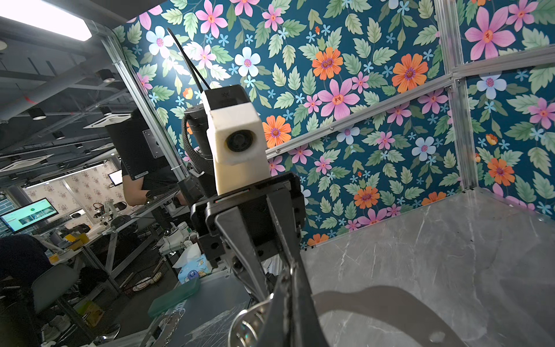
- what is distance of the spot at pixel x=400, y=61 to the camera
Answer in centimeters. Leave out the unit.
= 66.3
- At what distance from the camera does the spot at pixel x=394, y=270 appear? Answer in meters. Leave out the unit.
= 0.554
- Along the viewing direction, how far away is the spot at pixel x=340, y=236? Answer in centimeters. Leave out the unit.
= 75.6
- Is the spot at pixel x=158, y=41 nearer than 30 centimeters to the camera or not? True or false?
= false
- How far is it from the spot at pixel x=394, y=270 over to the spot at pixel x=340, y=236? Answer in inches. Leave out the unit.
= 8.9
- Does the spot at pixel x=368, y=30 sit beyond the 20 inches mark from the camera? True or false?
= true
